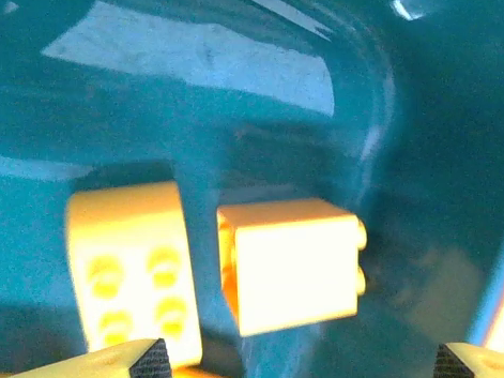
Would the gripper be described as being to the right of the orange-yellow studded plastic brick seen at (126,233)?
yes
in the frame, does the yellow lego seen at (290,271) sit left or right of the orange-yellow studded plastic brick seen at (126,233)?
right
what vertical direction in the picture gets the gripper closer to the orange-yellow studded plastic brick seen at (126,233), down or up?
up
